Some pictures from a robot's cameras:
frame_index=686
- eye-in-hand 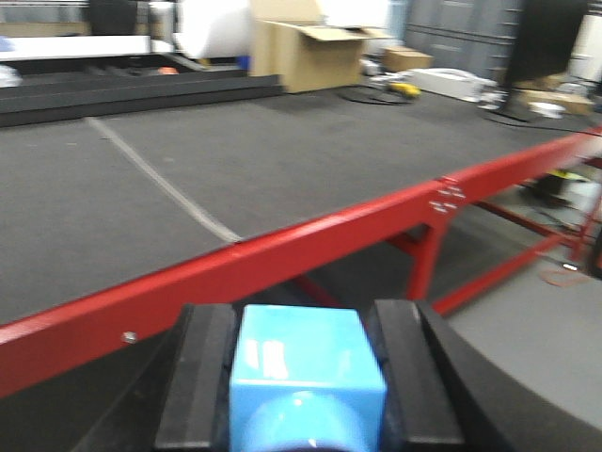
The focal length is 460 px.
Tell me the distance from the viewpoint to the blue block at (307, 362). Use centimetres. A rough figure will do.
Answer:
about 9cm
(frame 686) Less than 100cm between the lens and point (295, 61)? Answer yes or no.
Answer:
no
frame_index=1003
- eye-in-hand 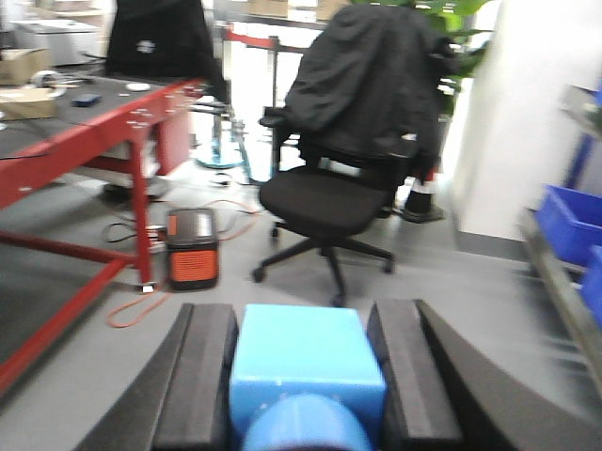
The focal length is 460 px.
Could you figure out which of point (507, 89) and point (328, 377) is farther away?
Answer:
point (507, 89)
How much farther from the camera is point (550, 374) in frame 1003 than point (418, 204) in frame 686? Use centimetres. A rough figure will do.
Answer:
54cm
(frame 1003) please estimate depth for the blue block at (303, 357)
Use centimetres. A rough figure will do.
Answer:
about 9cm
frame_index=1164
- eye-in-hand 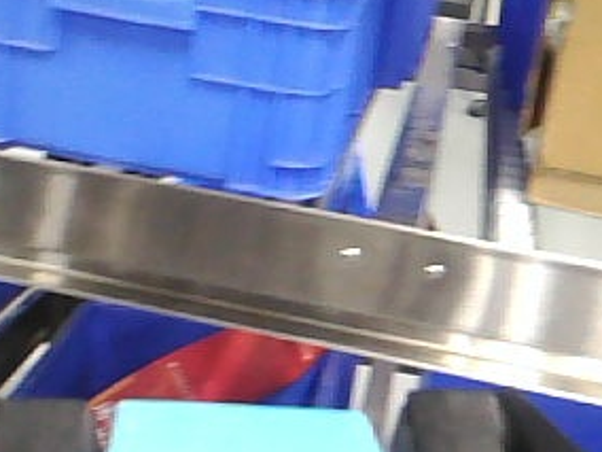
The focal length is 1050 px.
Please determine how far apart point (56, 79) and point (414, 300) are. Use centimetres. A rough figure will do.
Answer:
about 31cm
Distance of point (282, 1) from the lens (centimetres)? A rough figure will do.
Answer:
about 73cm
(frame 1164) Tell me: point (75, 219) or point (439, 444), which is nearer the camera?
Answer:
point (439, 444)
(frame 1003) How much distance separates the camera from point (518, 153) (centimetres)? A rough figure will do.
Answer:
about 208cm
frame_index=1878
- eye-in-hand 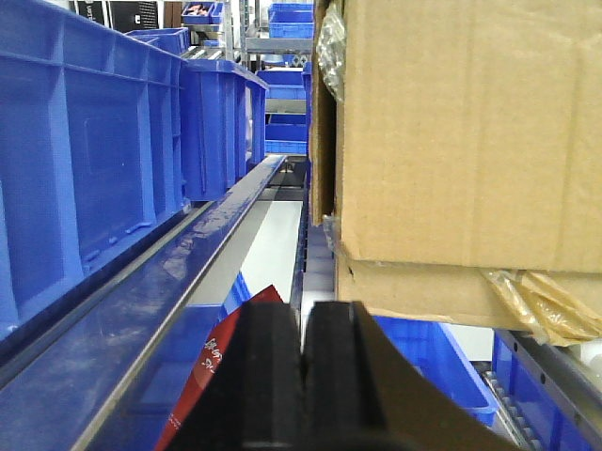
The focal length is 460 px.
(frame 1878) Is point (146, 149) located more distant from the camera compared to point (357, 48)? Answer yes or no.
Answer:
yes
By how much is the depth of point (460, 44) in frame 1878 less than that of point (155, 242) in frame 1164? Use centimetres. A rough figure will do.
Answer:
52cm
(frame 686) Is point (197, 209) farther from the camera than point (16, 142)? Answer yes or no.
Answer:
no
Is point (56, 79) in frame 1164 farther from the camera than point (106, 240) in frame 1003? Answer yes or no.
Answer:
no
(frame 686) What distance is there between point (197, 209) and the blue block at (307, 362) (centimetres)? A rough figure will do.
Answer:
about 88cm
